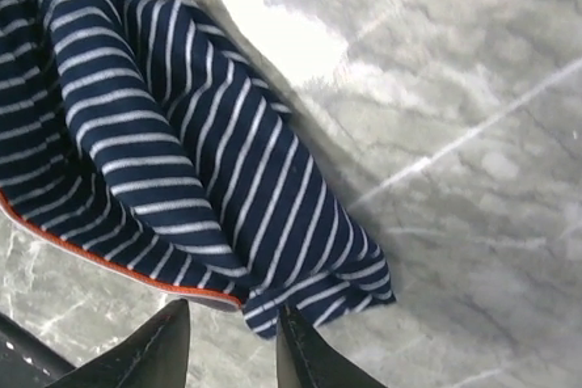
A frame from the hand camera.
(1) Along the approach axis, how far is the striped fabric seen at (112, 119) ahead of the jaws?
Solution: About 4.0 centimeters
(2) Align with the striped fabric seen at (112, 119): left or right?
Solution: Left
